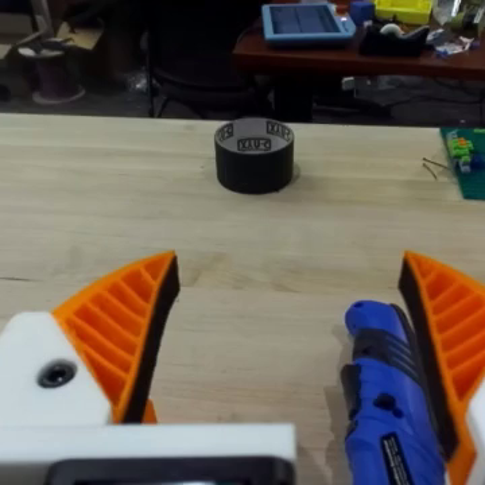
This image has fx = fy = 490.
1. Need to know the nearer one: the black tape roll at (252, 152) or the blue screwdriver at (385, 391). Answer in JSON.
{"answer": "blue screwdriver"}
